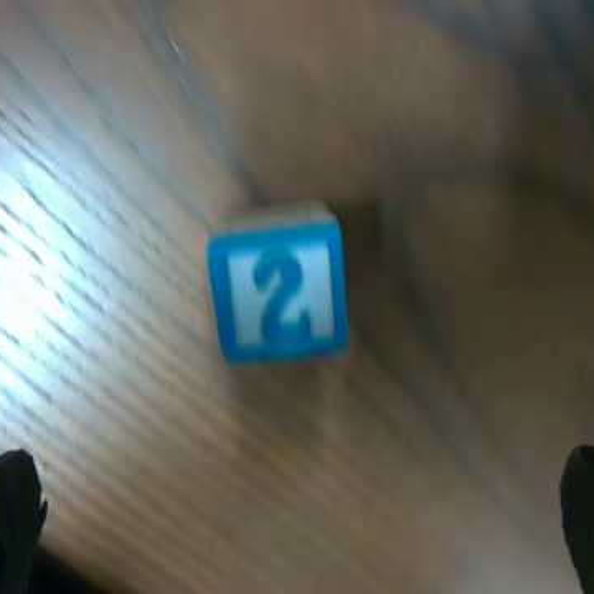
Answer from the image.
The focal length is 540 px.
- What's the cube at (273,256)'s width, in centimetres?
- 3 cm.
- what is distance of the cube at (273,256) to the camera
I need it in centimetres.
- 12 cm.
